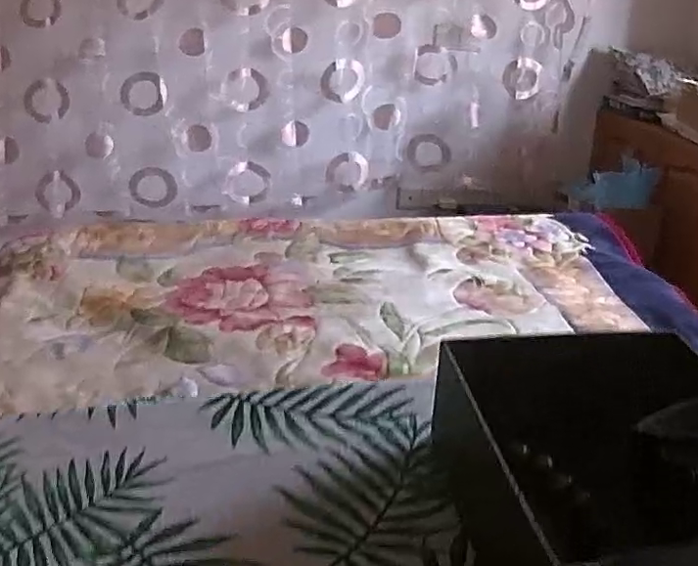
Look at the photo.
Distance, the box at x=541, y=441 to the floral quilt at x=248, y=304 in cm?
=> Close to 80.9 cm.
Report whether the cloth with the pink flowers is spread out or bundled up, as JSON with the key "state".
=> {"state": "spread out"}
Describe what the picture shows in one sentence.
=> A floral cover is laid out in a room behind fabric with a green palm-leaf print, with a black boxy object at the lower right and a pale backdrop patterned with rings and dots behind.
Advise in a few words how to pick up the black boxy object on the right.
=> Grip opposite sides and keep it level.
